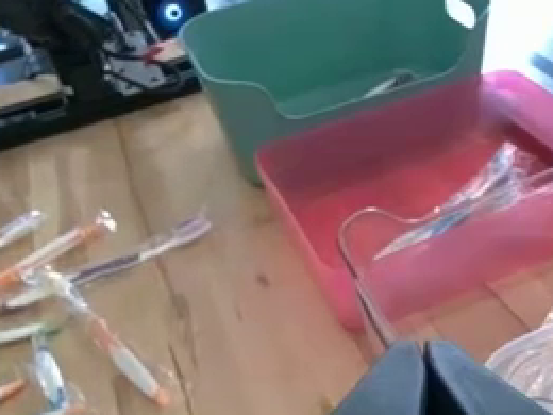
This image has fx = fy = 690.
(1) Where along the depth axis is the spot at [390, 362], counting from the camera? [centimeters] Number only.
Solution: 9.4
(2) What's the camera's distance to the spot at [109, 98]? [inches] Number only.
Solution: 33.1
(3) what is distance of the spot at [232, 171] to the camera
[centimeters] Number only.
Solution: 69.3
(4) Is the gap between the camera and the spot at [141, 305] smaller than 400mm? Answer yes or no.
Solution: No.
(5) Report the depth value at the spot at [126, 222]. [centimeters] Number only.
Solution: 65.5
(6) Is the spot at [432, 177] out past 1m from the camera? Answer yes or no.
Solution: No.
